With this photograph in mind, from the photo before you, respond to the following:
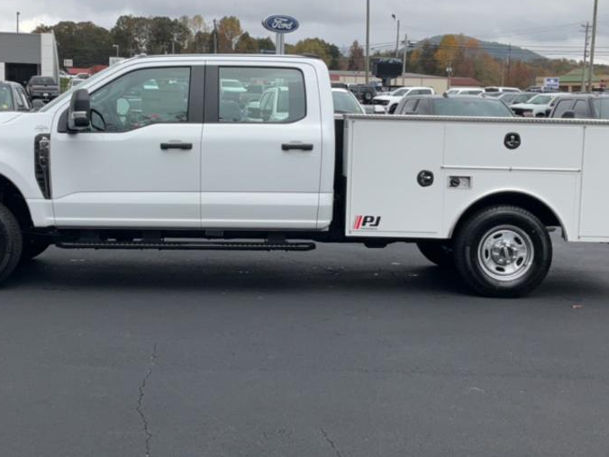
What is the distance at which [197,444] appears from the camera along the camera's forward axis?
505 cm

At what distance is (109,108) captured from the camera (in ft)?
27.6

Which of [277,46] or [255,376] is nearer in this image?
[255,376]

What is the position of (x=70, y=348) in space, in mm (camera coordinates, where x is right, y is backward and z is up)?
(-1654, -6774, -849)

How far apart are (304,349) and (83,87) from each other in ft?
10.4

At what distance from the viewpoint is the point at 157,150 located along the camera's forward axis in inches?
329

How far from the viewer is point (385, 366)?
6601 mm

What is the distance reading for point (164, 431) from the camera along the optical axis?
522 centimetres

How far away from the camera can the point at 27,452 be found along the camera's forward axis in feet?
15.9

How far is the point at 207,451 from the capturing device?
4971 millimetres

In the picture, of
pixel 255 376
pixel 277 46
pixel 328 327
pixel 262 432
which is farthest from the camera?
pixel 277 46

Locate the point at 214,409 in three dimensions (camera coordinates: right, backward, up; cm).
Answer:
(-52, -560, -105)

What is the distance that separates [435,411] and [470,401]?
317 mm

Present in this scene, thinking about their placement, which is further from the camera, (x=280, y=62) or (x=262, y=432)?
(x=280, y=62)

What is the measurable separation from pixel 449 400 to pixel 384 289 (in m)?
3.28

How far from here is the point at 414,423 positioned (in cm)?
550

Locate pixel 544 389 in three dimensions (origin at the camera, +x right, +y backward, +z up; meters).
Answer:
(1.51, -6.21, -1.02)

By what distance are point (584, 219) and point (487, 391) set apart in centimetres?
312

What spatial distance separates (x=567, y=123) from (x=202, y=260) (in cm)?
407

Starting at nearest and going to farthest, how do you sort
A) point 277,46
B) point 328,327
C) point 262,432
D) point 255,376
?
point 262,432 < point 255,376 < point 328,327 < point 277,46

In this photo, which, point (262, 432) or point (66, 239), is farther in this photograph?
point (66, 239)

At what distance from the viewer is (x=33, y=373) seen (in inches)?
242

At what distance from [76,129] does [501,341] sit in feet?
13.0
